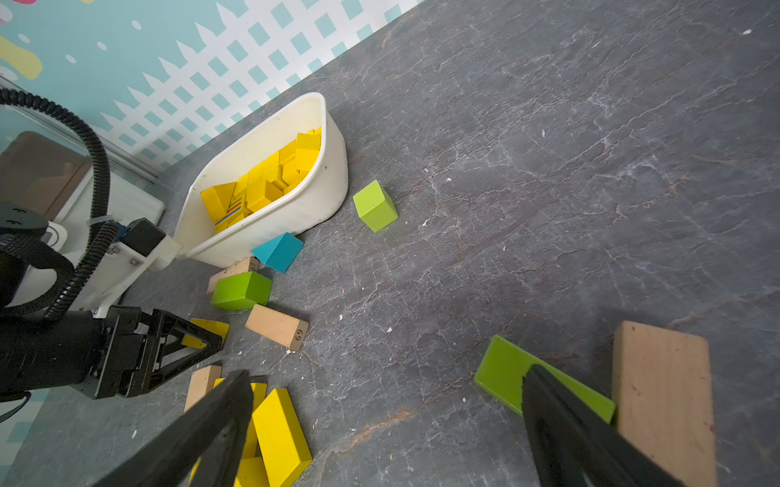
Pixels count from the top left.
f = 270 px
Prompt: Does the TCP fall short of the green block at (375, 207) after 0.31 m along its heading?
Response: no

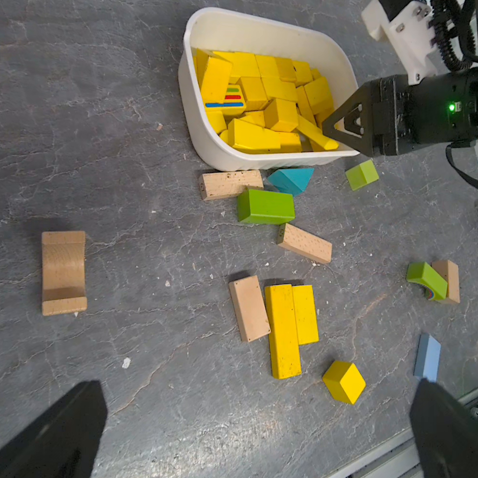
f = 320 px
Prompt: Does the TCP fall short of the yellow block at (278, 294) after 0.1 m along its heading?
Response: yes

